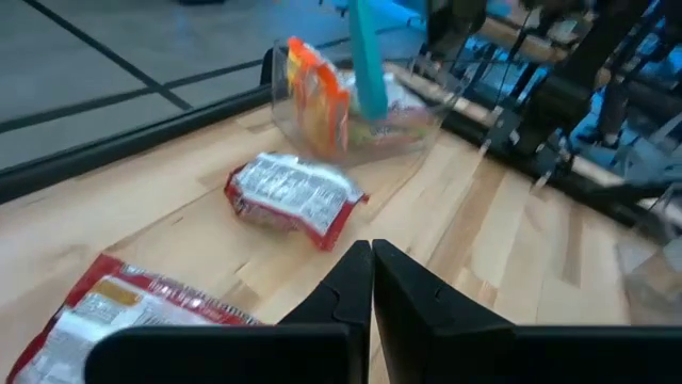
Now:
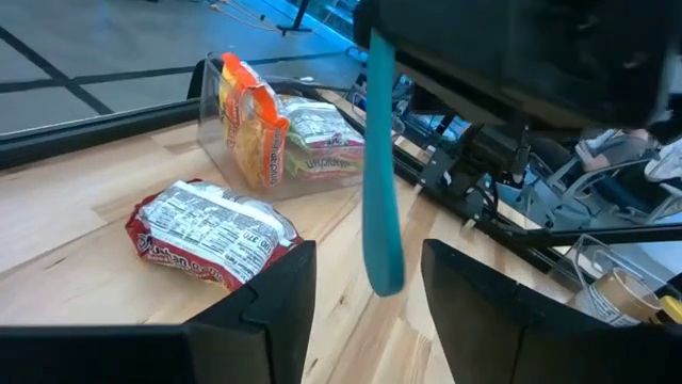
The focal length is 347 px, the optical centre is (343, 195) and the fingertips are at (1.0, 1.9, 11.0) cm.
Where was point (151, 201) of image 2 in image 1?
[241, 169]
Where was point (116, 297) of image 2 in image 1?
[223, 246]
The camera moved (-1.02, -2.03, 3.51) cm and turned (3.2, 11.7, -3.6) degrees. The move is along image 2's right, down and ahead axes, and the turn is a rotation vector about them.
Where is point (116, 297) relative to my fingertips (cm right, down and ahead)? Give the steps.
In image 1: (223, 246)
Lens distortion: small
With the camera's turn undone = (223, 246) rotated by (-3.2, -11.7, 3.6) degrees = (131, 261)
Parallax in y = 261 - 297 = -36 px
Pixels from centre = 261 - 195 = 66 px
Depth = (focal length * move down - pixels from centre * move ahead) / parallax = (347 * (-2.03) - 66 * 3.51) / (-36) = (-704.41 - 231.66) / (-36) = -936.07 / (-36) = 26.0 cm
Right of the camera ~ -17.2 cm
Down from the camera ~ 7.7 cm
From the fingertips = (right, down, depth) - fingertips = (-17.2, 7.7, 26.0) - (1.0, 1.9, 11.0) = (-18.2, 5.8, 15.0) cm
Between the fingers? no
